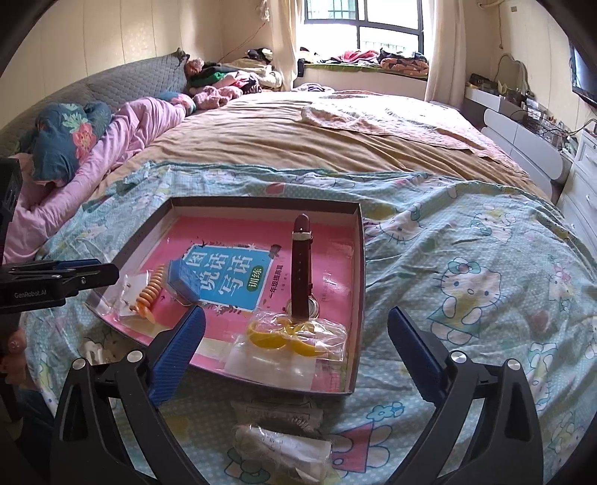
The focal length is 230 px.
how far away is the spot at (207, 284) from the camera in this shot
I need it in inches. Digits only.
9.7

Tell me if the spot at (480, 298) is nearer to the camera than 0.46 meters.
yes

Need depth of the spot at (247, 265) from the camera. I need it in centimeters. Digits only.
26.2

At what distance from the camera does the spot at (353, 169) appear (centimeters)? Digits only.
43.1

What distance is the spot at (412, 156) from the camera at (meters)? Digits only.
0.461

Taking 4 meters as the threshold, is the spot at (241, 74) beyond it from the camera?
no

